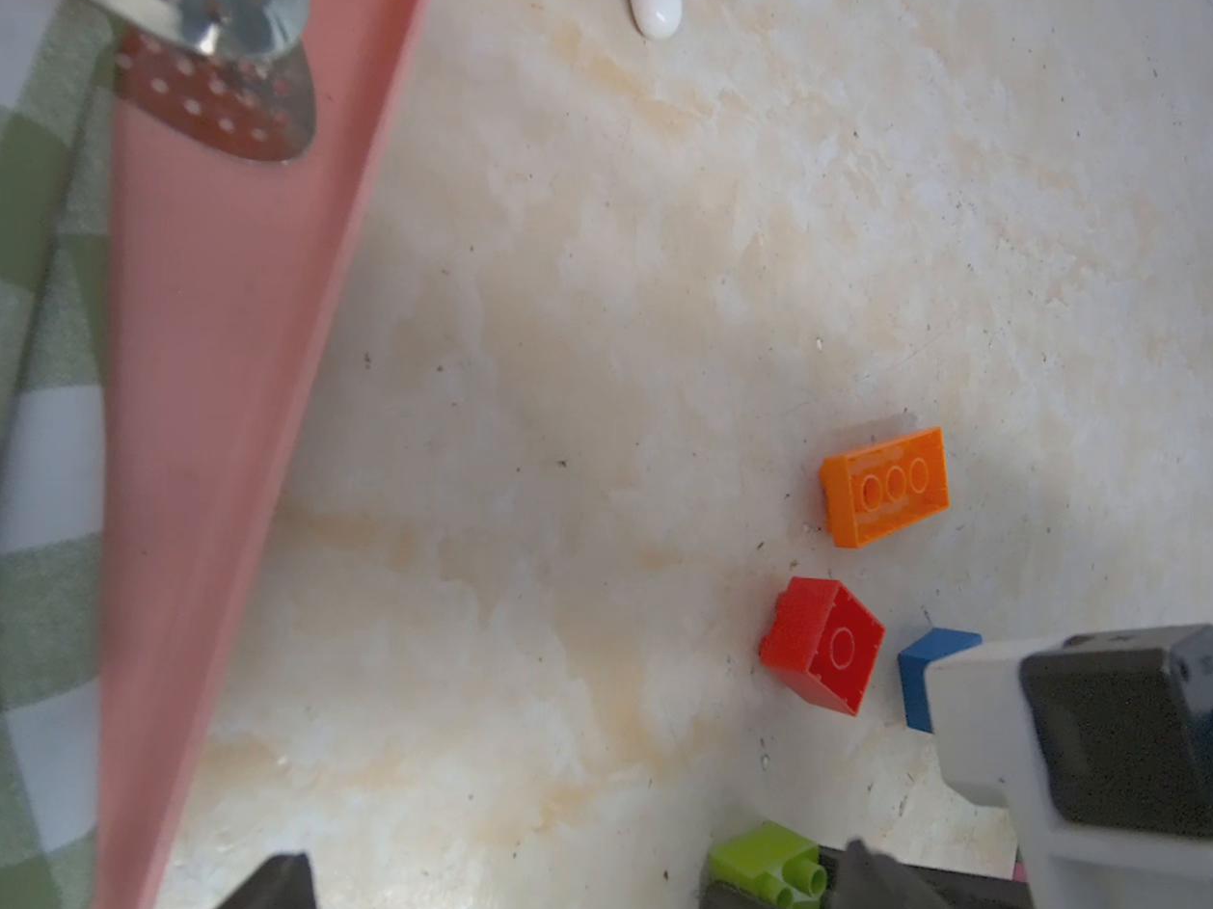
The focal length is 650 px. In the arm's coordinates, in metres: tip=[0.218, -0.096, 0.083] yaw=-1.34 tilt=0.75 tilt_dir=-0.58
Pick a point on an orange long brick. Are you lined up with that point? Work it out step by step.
Orange long brick: at (882, 483)
Going straight down, the gripper lands at: (394, 739)
Offset right in the picture ≈ 0.179 m
Offset up in the picture ≈ 0.061 m
Picture right, in the arm's axes = (cos(yaw), sin(yaw)) = (cos(-1.34), sin(-1.34)) = (0.229, -0.973)
Picture up, in the arm's axes = (-sin(yaw), cos(yaw)) = (0.973, 0.229)
Move = offset right * picture right + offset up * picture up = 0.179 * (0.229, -0.973) + 0.061 * (0.973, 0.229) = (0.100, -0.160) m
New position = tip + move = (0.218, -0.096) + (0.100, -0.160) = (0.318, -0.256) m
Length of the move = sqrt(0.100^2 + (-0.160)^2) = 0.189 m
Lined up (within 0.02 m)? 0.189 >= 0.02, so no
